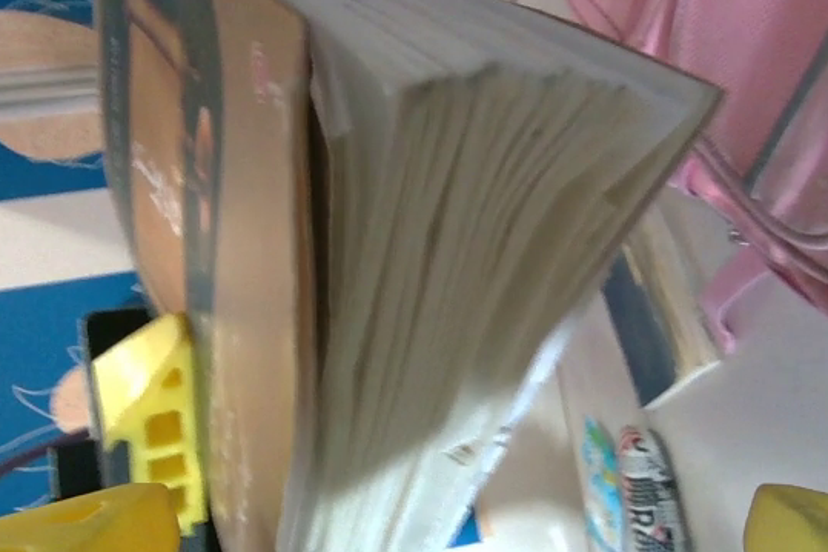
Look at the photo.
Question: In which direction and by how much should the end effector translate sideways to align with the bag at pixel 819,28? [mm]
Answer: 108 millimetres to the right.

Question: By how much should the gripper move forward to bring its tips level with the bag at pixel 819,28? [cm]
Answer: 12.9 centimetres.

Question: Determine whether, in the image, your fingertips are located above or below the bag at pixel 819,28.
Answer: Below.

